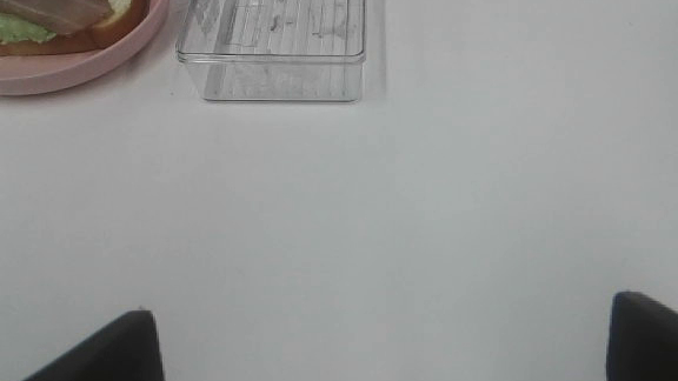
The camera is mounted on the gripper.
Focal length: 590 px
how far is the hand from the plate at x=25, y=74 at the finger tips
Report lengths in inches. Looks like 17.4 inches.
